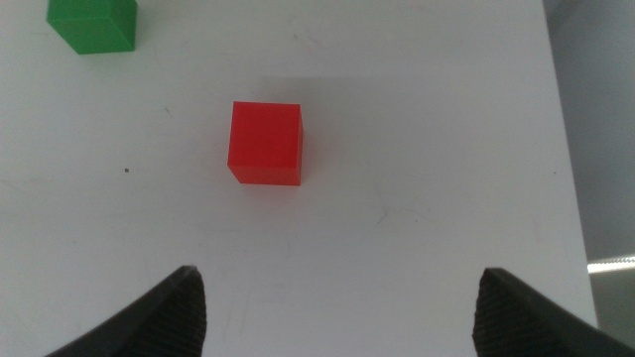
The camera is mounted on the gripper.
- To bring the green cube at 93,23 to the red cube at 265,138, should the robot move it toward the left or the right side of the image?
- right
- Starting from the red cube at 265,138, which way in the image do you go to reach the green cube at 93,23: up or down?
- up
